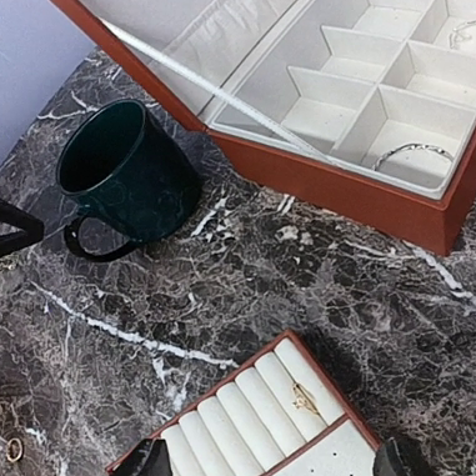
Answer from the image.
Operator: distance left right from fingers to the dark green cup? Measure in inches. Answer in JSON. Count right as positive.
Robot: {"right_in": -3.8}
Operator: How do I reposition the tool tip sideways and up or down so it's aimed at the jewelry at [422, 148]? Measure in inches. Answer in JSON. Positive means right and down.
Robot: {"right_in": 4.1, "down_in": -1.1}
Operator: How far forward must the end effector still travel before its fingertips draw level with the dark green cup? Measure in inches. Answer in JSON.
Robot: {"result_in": 8.0}
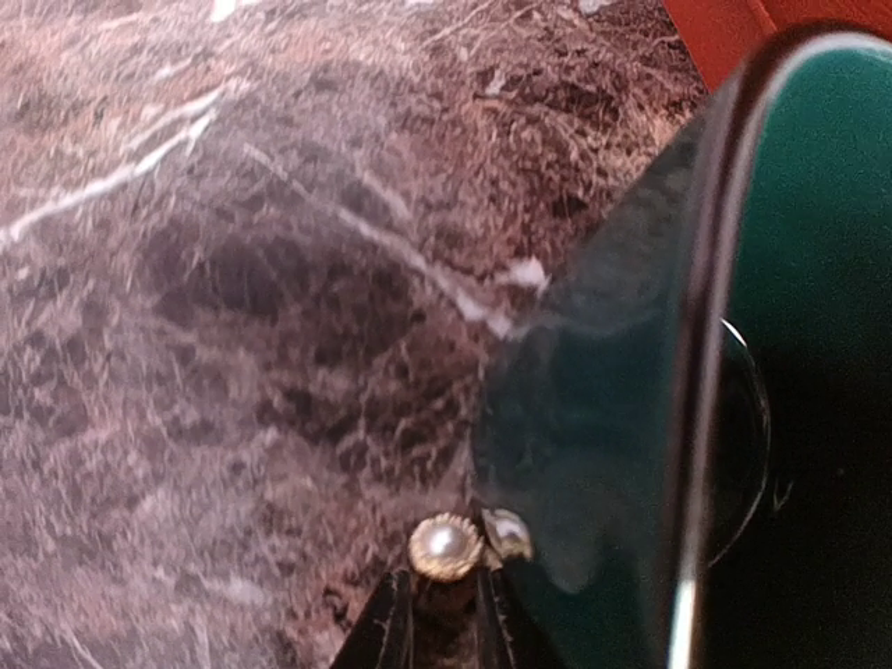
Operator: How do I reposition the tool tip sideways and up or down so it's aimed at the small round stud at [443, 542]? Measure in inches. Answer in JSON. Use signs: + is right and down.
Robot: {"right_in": 0.0, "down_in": -0.3}
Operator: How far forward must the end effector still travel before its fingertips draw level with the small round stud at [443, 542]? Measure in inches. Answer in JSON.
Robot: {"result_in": 0.3}
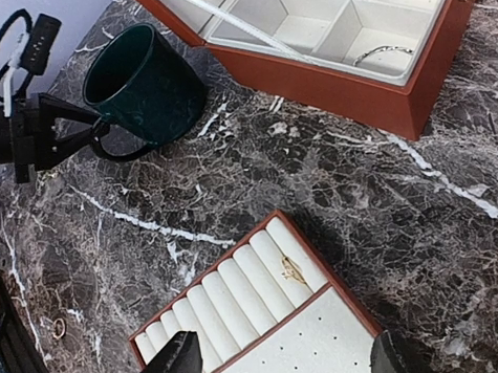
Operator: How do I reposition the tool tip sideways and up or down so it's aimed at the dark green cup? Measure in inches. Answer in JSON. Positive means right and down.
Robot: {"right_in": -4.4, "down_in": -1.2}
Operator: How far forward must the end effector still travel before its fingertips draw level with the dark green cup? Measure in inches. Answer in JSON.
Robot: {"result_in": 7.9}
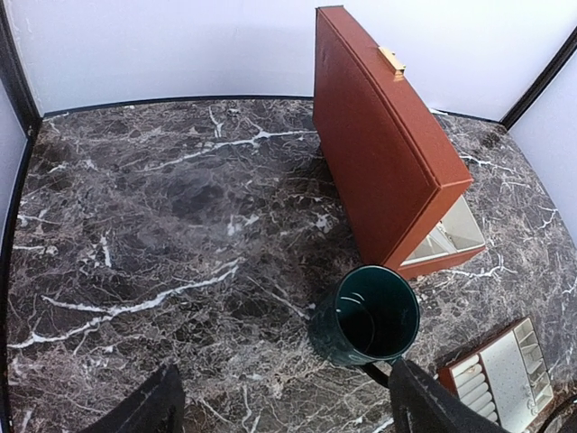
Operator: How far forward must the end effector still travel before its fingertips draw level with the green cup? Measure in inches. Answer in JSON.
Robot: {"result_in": 7.3}
